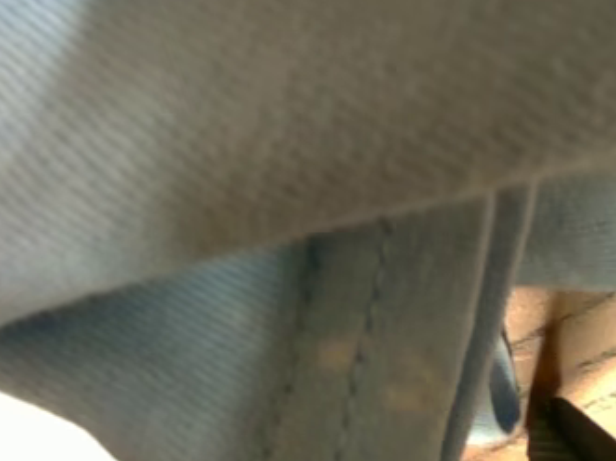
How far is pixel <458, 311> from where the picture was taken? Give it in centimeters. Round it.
6

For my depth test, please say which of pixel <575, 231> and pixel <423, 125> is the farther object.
pixel <575, 231>

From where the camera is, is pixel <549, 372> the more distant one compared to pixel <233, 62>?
Yep

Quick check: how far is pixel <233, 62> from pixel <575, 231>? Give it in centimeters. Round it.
4

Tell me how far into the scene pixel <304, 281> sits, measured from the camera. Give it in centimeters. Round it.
7

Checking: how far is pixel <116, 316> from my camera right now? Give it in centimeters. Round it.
7

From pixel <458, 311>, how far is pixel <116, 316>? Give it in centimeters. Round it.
4

